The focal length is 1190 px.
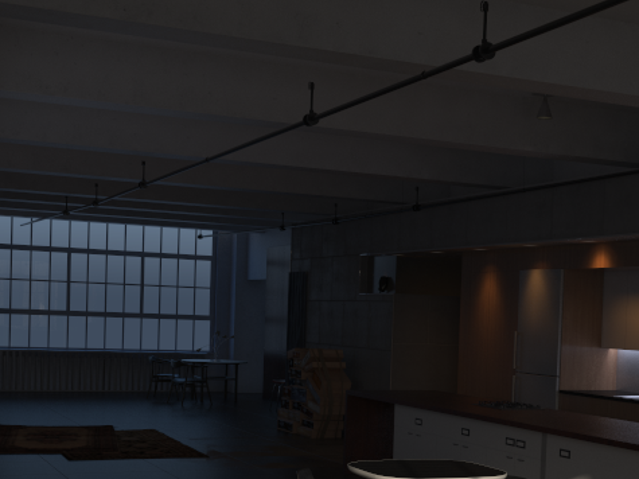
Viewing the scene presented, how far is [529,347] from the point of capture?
13996 mm

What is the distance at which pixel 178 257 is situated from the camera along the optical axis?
26745 mm

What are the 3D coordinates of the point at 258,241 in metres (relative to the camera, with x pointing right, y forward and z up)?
(-1.27, 26.03, -0.06)

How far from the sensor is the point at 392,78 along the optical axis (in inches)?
433

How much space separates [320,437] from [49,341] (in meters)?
10.1

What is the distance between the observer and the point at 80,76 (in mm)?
10049

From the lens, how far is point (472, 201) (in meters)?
14.7

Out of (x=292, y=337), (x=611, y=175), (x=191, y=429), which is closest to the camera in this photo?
(x=611, y=175)

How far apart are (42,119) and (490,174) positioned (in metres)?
5.22

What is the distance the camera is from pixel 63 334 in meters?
25.8

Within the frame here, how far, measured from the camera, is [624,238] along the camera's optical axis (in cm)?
1215

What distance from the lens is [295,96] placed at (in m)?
10.7

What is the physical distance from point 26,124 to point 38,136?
0.53 feet

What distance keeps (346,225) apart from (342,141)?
15.4ft

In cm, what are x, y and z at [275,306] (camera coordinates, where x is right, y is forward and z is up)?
(-90, 2473, -137)

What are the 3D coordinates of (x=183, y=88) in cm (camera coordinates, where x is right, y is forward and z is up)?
(-111, 1034, 124)

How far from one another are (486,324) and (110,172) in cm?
519

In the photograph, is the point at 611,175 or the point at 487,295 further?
the point at 487,295

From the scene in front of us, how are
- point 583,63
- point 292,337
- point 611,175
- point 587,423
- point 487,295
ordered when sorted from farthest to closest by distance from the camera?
point 292,337 > point 487,295 > point 611,175 > point 587,423 > point 583,63

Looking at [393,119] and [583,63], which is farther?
[393,119]

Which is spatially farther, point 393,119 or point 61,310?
point 61,310

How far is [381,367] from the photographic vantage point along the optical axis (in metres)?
17.0

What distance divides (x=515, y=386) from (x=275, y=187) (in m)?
4.56
